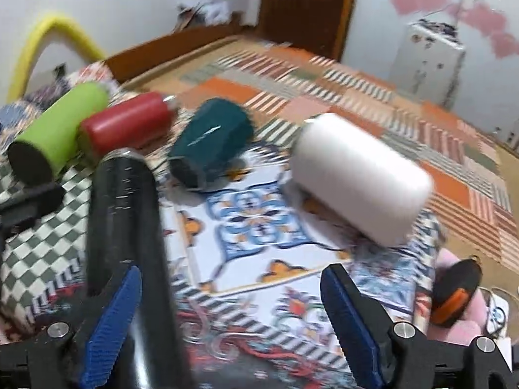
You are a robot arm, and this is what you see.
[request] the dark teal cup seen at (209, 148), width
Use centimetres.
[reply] Looks like 6.0 cm.
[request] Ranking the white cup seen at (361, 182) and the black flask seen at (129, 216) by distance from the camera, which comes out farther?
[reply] It would be the white cup.
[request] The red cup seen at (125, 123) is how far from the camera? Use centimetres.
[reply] Depth: 31.1 cm.
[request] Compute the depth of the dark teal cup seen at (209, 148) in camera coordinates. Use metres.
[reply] 0.284 m, roughly.
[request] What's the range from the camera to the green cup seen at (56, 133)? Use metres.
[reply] About 0.285 m from the camera.
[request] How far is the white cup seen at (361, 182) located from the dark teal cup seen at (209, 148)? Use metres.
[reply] Roughly 0.143 m.
